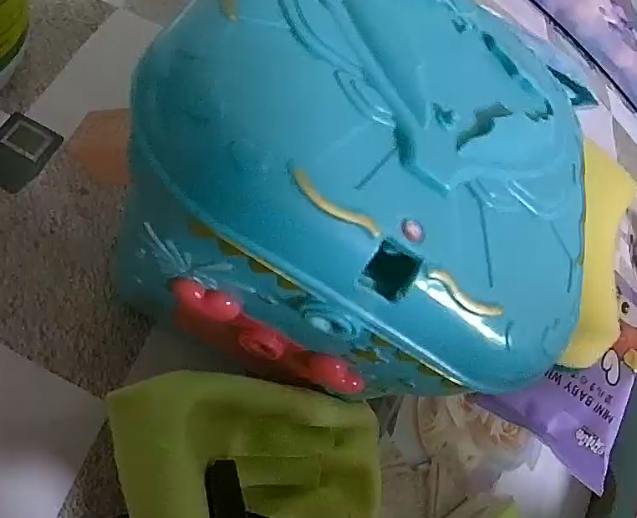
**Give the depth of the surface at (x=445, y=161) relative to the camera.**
7.0 cm.

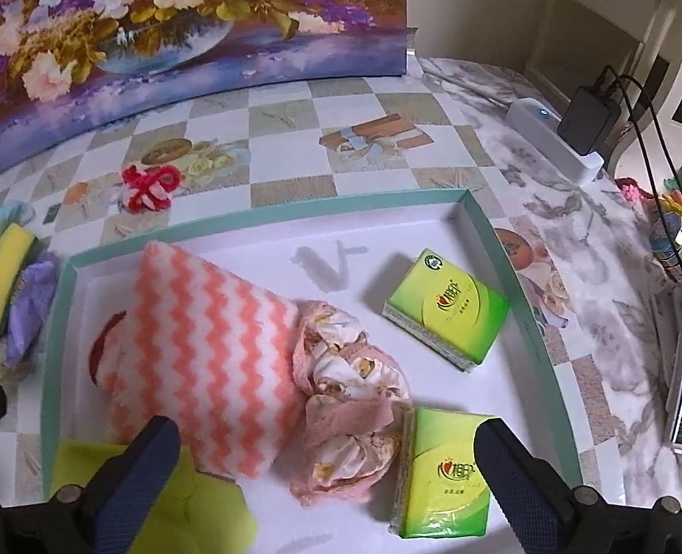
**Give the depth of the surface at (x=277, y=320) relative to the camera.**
18.0 cm.

